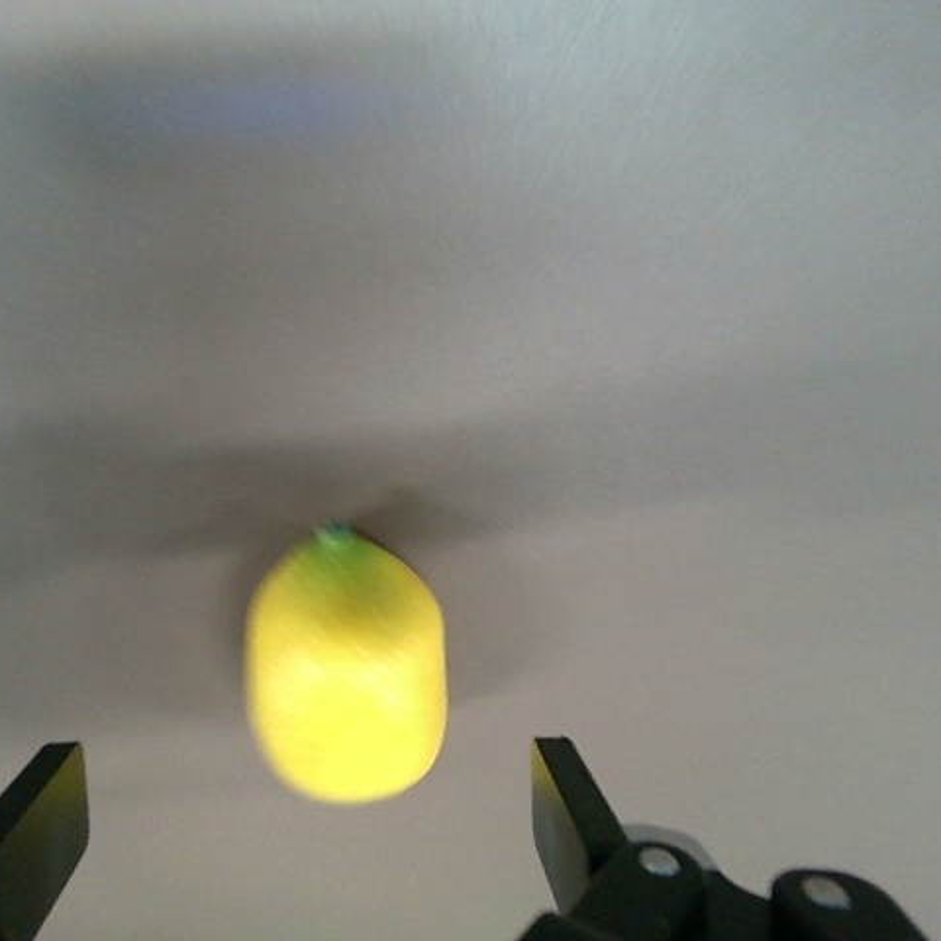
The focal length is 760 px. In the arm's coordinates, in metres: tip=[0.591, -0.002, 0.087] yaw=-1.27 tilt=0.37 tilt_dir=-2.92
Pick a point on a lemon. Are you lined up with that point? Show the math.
Lemon: at (346, 626)
Spot straight below the gripper: (326, 593)
Gap right in the picture ≈ 0.006 m
Gap up in the picture ≈ -0.005 m
Picture right, in the arm's axes = (cos(yaw), sin(yaw)) = (cos(-1.27), sin(-1.27)) = (0.296, -0.955)
Picture up, in the arm's axes = (-sin(yaw), cos(yaw)) = (0.955, 0.296)
Move = gap right * picture right + gap up * picture up = 0.006 * (0.296, -0.955) + (-0.005) * (0.955, 0.296) = (-0.003, -0.007) m
New position = tip + move = (0.591, -0.002) + (-0.003, -0.007) = (0.588, -0.009) m
Length of the move = sqrt((-0.003)^2 + (-0.007)^2) = 0.008 m
Lined up (within 0.02 m)? 0.008 < 0.02, so yes
